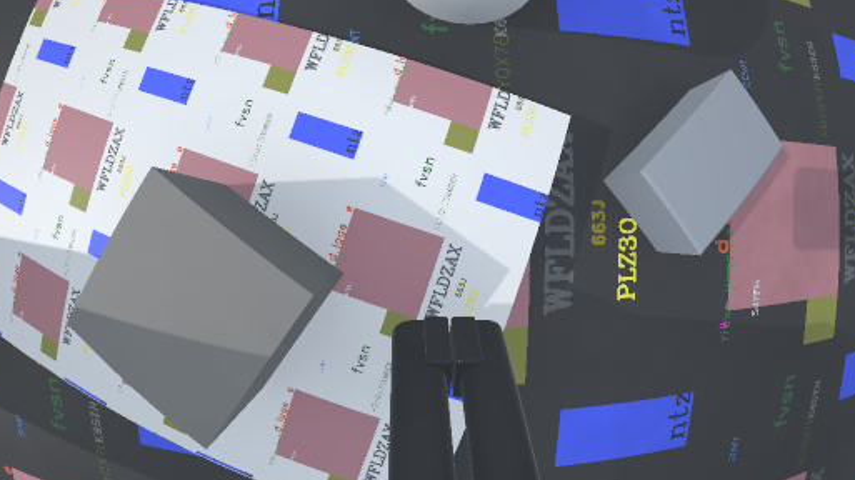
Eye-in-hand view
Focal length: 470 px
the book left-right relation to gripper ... Left.
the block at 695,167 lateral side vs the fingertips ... Right.
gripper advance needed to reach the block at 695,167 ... 26 mm.
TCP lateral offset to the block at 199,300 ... Left by 53 mm.
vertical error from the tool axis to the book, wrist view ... Up by 37 mm.
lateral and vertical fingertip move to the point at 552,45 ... Right by 42 mm and up by 65 mm.
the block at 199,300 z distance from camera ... 88 mm.
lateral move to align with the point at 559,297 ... Right by 42 mm.
